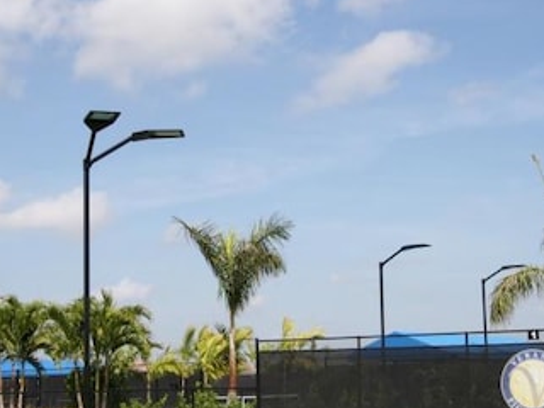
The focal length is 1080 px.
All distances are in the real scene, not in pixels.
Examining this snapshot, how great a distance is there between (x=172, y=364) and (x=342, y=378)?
1908cm

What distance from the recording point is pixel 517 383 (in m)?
27.8

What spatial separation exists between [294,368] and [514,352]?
6296 millimetres

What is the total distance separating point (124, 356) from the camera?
3484 centimetres

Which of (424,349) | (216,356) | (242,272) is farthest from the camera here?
(216,356)

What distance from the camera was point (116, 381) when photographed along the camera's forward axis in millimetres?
34787

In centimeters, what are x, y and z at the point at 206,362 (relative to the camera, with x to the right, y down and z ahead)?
(-301, 731, 4922)

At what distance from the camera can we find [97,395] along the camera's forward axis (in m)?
33.7

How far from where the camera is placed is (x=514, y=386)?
27776mm

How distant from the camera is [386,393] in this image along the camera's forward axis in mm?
29675

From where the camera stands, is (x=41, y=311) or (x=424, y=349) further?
(x=41, y=311)

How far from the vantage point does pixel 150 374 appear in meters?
47.6

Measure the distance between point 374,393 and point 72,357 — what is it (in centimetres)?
1284

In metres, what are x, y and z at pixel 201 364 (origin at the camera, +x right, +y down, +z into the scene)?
(-3.27, 7.45, 49.65)

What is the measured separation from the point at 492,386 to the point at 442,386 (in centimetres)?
139

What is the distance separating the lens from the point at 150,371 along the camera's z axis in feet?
156

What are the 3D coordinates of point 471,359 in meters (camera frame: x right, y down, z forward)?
(5.29, 4.12, 28.42)

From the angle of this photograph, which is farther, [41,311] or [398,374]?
[41,311]

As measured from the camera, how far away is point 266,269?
35.4 m

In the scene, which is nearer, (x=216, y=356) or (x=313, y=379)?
(x=313, y=379)

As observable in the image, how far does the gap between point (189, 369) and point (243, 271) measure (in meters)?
15.4

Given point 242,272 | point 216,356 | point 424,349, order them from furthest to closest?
point 216,356, point 242,272, point 424,349

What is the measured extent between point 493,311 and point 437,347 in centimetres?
310
